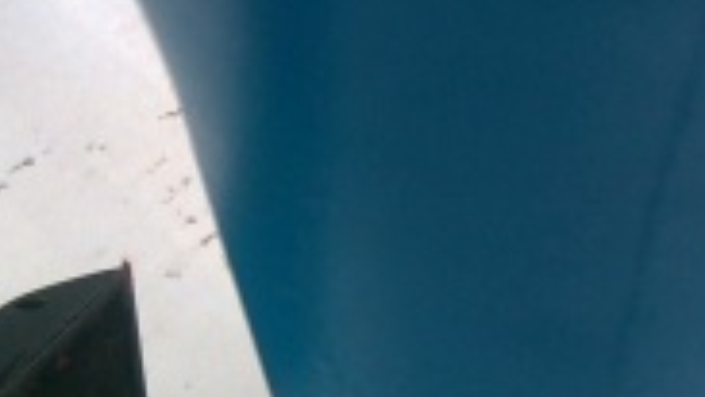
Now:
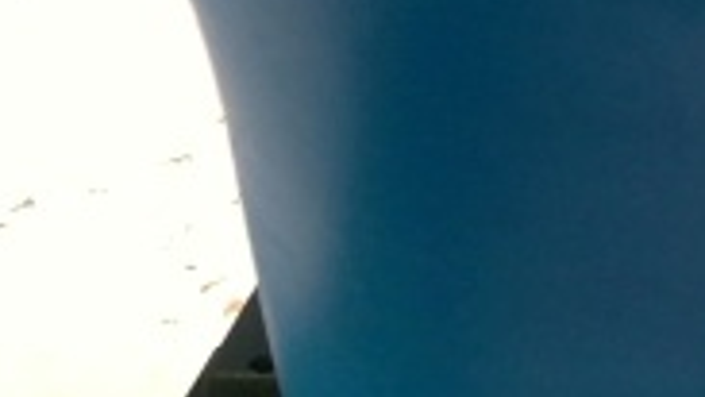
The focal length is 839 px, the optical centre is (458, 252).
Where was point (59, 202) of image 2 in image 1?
[58, 160]
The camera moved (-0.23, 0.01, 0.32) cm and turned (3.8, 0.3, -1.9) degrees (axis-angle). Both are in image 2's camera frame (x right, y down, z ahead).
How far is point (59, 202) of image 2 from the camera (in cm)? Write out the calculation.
In image 1: (58, 160)
Lens distortion: small
With the camera's turn undone = (58, 160) rotated by (-3.8, -0.3, 1.9) degrees = (57, 203)
Shift in x = 57 - 59 = -2 px, too small to triangulate
Depth ≈ 23.8 cm
